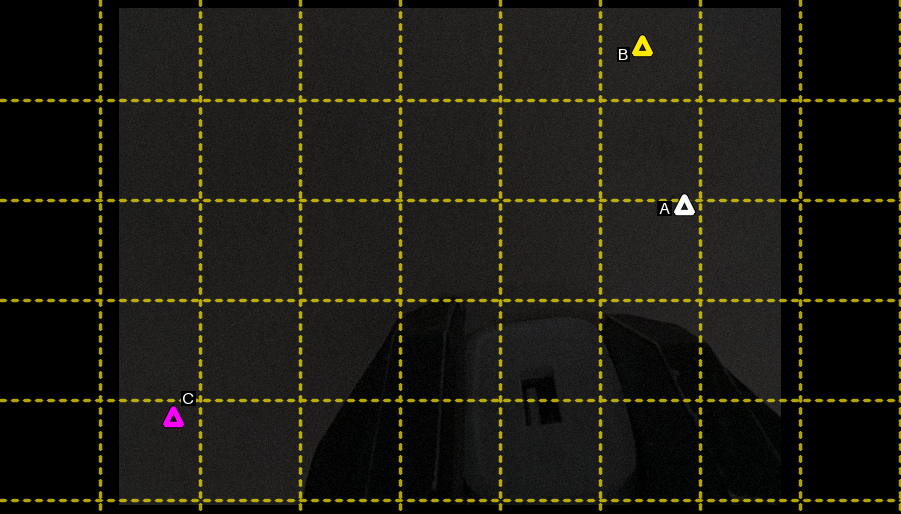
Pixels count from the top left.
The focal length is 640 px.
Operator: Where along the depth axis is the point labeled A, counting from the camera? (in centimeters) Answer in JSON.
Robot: {"value_cm": 10.0}
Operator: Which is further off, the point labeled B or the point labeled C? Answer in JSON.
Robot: {"value": "point labeled C"}
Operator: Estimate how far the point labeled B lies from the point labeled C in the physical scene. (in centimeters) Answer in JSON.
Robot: {"value_cm": 10.0}
